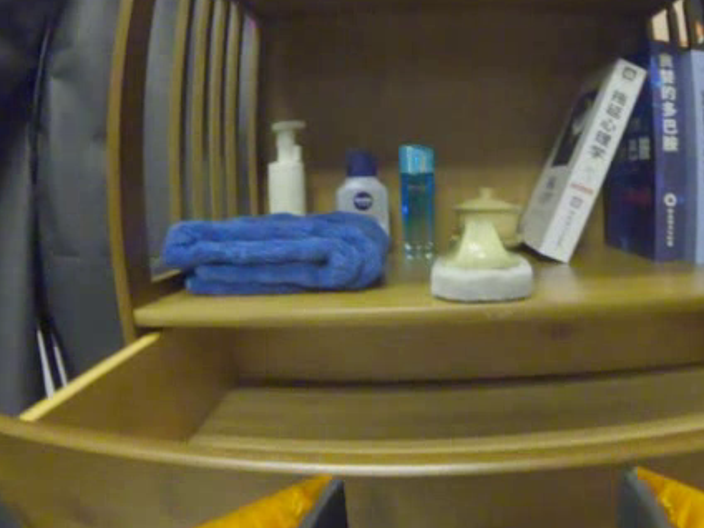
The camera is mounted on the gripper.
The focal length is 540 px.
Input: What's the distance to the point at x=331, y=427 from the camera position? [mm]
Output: approximately 420 mm
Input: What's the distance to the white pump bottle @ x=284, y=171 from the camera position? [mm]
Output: approximately 645 mm
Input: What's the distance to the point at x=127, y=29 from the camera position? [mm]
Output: approximately 356 mm
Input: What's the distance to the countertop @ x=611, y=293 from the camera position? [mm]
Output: approximately 364 mm
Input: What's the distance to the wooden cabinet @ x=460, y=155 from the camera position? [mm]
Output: approximately 686 mm
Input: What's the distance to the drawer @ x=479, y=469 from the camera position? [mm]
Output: approximately 172 mm
